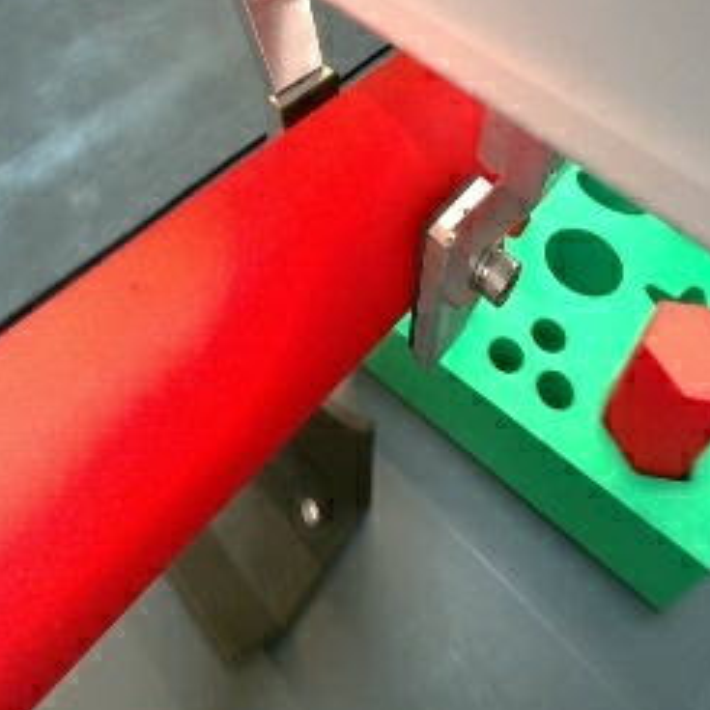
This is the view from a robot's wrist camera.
What's the distance from my viewpoint to the point at (x=99, y=294), in millimeters? Roughly is fine.
Somewhere near 102 mm.
What's the distance from my viewpoint to the point at (x=33, y=230), in millimeters? Roughly is fine.
Somewhere near 363 mm.
What's the distance from my viewpoint to the point at (x=137, y=465), in millimeters? Roughly is fine.
Somewhere near 93 mm.
What's the distance from my viewpoint to the point at (x=670, y=685), in millimeters? Roughly is fine.
Somewhere near 237 mm.
What's the distance from my viewpoint to the point at (x=485, y=685), in millimeters? Roughly is fine.
Somewhere near 237 mm.
What's the distance from my viewpoint to the point at (x=320, y=372), in millimeters? Roughly is fine.
Somewhere near 120 mm.
How far into the scene is the point at (x=111, y=224), counting from the camera, in millimeters? Roughly is fine.
It's about 392 mm away.
Next, the distance between the point at (x=670, y=685) and the point at (x=33, y=230). Measure in millimeters. Roughly is fine.
Close to 492 mm.
